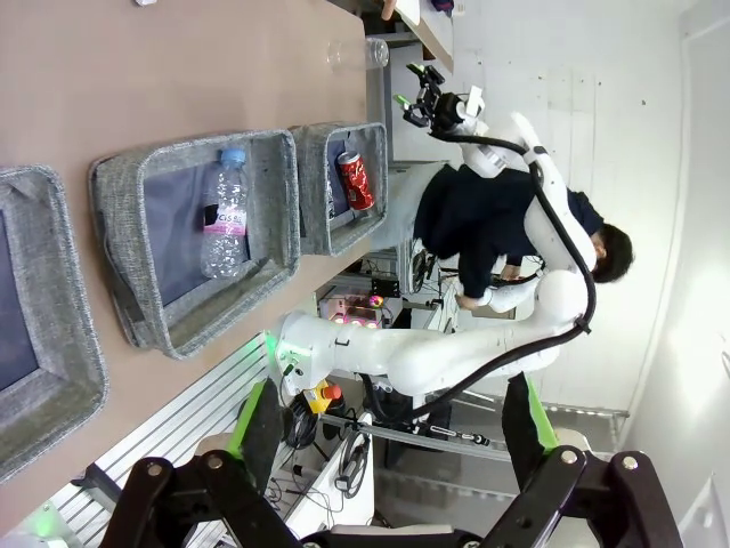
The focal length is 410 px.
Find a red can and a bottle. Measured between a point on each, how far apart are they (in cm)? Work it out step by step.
Red can: pixel (361, 200), depth: about 89.0 cm
Bottle: pixel (224, 231), depth: about 49.7 cm
Offset across the image: about 19.9 cm
Depth offset = 89.0 - 49.7 = 39.3 cm
Straight-line distance = sqrt(offset across the image^2 + depth offset^2) = sqrt(19.9^2 + 39.3^2) = 44.1 cm
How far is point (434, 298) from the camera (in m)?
2.520
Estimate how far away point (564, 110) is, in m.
2.915
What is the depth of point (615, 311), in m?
3.268
